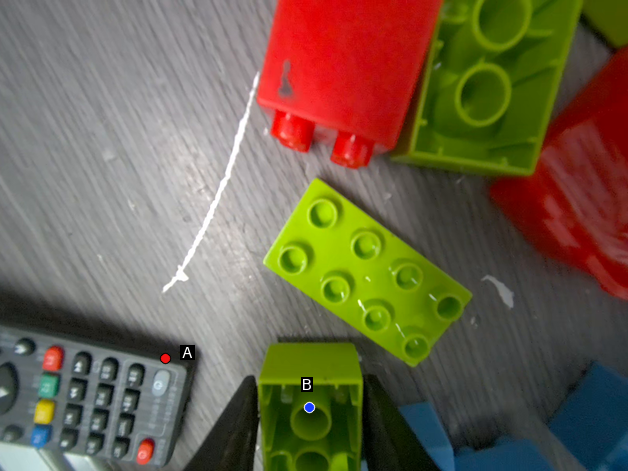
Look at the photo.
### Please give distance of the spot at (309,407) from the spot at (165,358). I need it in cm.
6

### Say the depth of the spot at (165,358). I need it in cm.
10

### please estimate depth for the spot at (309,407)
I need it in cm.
9

